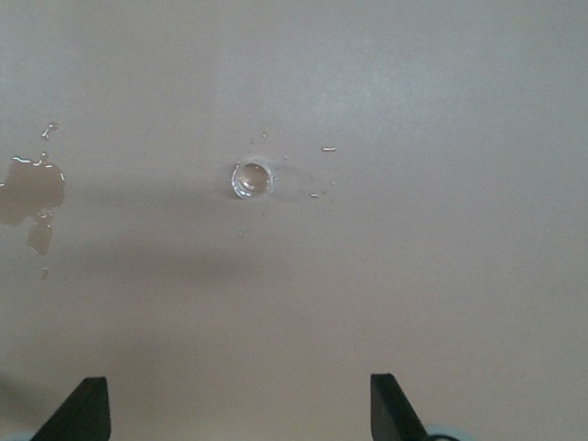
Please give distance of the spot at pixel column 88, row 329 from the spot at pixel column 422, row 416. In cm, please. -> ~52.9 cm
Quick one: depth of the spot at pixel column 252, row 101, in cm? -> ~59.8 cm
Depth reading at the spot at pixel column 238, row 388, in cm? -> ~67.8 cm
